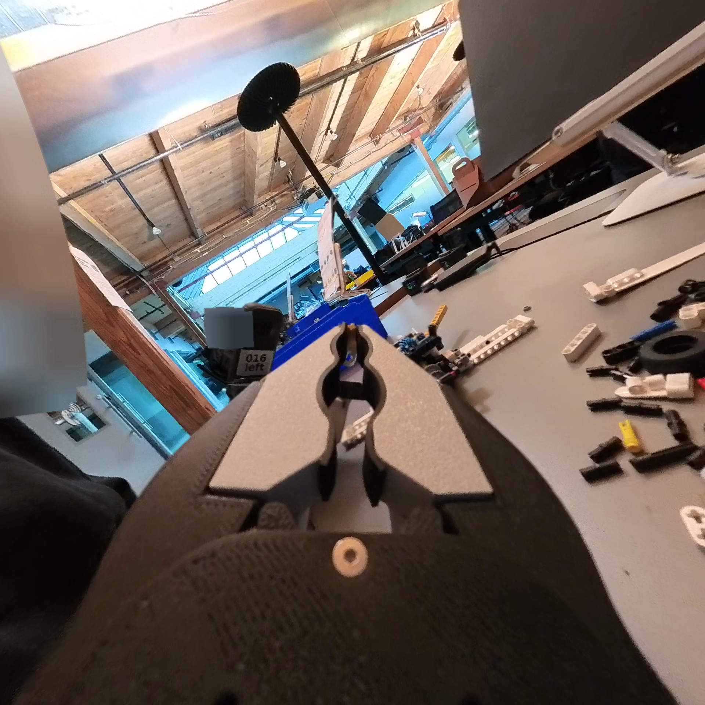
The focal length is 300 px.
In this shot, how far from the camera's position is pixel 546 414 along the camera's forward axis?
0.636 ft

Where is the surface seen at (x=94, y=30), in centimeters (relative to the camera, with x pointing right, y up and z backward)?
(-145.7, 182.0, -167.1)

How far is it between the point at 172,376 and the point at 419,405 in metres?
2.003

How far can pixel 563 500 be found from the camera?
0.143m

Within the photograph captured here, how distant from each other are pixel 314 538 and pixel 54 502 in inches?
12.66

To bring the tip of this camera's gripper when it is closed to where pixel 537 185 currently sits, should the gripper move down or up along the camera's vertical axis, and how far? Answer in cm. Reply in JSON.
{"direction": "up", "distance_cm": 96.9}

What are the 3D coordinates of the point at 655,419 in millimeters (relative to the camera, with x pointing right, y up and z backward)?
(152, -34, -148)

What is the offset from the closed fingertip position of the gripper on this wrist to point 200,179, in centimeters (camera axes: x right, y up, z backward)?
(-233.4, 264.6, -438.2)

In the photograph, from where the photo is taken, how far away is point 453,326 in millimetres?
441

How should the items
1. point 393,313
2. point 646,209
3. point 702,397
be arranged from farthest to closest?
point 393,313, point 646,209, point 702,397

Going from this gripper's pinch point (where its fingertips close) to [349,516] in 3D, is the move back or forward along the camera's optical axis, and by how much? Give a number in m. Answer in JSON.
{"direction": "forward", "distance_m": 0.073}

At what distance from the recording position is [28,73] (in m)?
1.698

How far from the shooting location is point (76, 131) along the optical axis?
5.977 feet

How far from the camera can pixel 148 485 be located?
0.216 feet

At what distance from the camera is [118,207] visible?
13.165 feet

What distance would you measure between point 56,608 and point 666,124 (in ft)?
6.689

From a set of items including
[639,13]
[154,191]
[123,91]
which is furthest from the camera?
[154,191]

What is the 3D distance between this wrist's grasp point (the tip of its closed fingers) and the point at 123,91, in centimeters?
281.1

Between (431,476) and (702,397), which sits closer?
(431,476)

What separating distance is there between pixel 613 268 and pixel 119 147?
4.590 meters

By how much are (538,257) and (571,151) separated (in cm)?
149.0

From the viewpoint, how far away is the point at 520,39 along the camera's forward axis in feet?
1.313

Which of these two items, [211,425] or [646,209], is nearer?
[211,425]

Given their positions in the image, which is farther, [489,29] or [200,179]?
[200,179]

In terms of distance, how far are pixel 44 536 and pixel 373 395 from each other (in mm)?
300

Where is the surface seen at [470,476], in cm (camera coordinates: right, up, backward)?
(2.7, -2.8, -6.7)

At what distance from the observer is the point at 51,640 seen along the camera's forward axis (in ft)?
0.620
